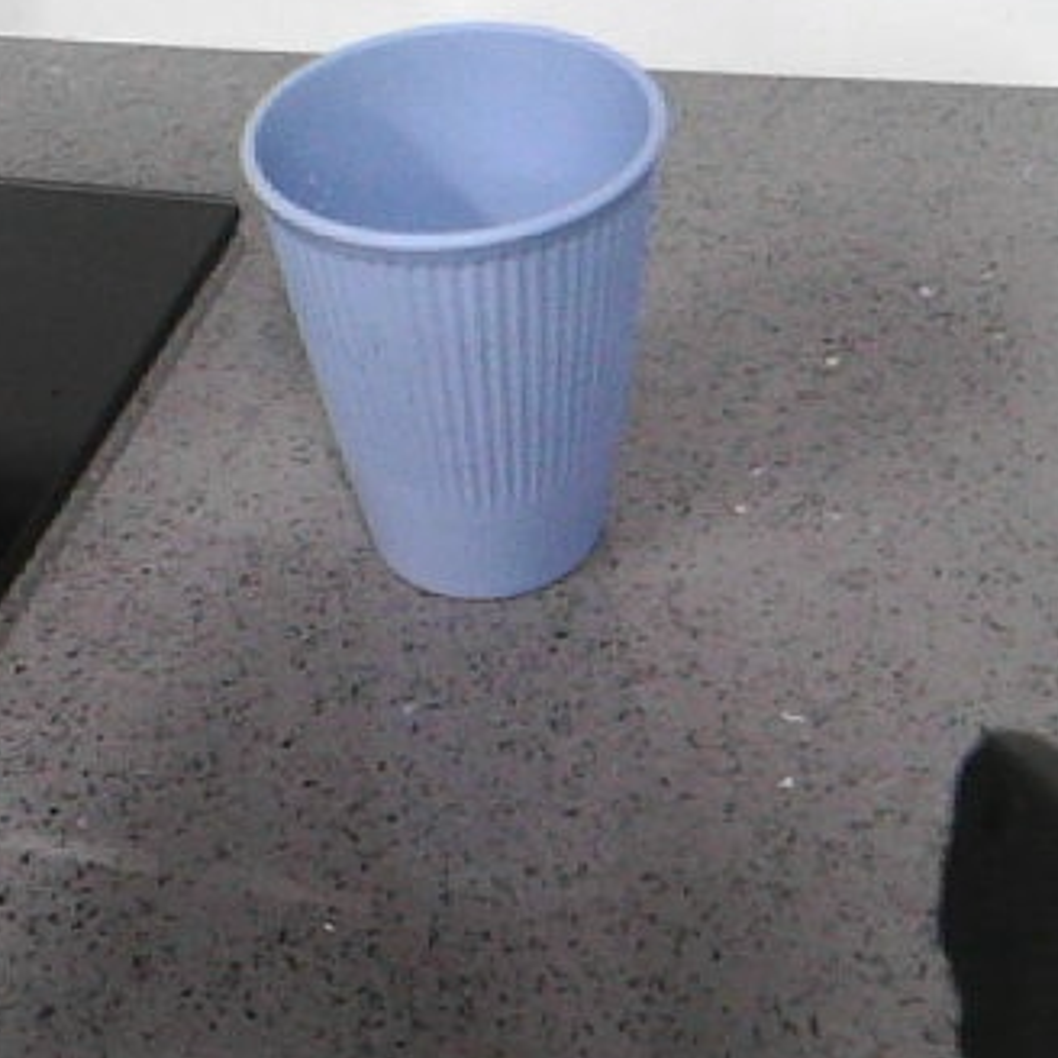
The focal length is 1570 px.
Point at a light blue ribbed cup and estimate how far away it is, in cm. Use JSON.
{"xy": [453, 179], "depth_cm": 34.7}
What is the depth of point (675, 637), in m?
0.340
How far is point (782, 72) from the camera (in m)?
0.524
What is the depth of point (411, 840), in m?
0.307
